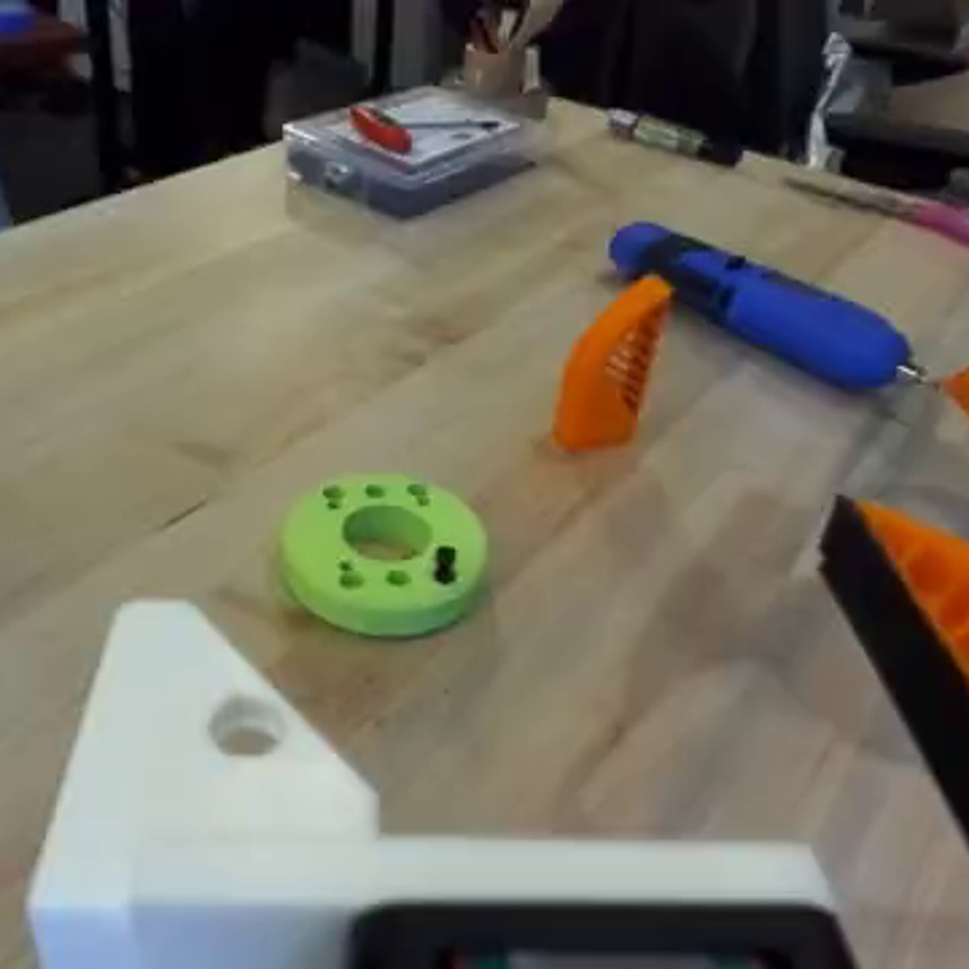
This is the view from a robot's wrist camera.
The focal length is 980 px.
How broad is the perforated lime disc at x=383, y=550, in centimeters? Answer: The perforated lime disc at x=383, y=550 measures 8.6 cm across.
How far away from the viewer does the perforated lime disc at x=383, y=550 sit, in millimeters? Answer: The distance between the lens and the perforated lime disc at x=383, y=550 is 435 mm.
